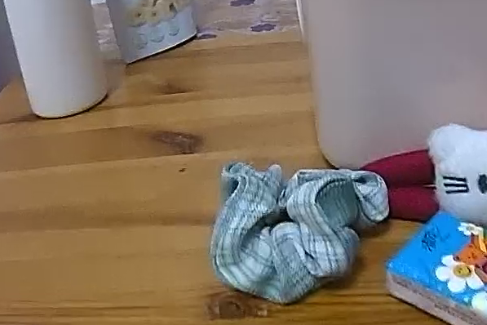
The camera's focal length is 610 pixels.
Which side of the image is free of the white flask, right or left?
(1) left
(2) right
2
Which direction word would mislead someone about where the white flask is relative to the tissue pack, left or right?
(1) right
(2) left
1
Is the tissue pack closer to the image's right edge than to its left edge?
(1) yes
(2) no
1
